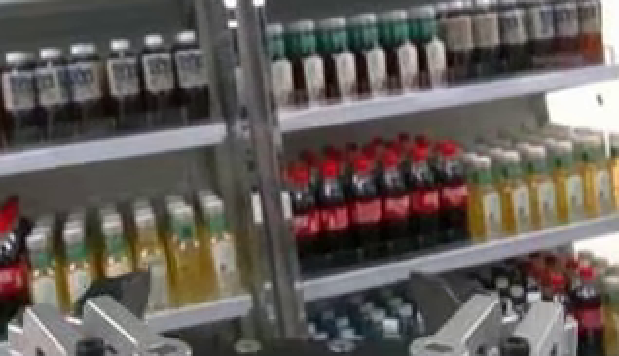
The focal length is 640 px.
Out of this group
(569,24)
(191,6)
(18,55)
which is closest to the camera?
(18,55)

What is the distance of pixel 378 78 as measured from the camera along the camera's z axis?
4.690 feet

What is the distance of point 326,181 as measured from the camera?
1400 millimetres

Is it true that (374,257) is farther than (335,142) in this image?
No

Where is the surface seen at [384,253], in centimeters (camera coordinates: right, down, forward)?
(15.9, 16.3, 144.9)

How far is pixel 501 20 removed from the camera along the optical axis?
1511 millimetres

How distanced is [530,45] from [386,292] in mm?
686

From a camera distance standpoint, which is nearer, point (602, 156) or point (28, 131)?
point (28, 131)

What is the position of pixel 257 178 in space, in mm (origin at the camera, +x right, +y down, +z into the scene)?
(-102, -1, 1228)

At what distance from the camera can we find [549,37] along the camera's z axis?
155.8 centimetres

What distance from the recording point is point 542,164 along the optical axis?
1.531 m

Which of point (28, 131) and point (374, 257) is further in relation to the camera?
point (374, 257)

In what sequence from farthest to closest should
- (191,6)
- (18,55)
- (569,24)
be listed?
(569,24)
(191,6)
(18,55)

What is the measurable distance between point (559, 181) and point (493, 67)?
0.304 m

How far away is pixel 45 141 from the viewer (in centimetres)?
124.1

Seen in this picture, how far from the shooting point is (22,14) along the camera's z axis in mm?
1332

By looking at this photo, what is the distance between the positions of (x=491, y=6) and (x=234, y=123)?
2.254ft

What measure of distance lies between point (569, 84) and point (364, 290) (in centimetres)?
68.8

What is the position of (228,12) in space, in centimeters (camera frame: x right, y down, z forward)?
(-15.3, -31.0, 117.8)

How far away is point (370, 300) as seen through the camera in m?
1.621

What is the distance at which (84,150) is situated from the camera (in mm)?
1209

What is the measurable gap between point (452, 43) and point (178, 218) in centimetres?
73.1

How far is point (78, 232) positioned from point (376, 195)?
0.633 m
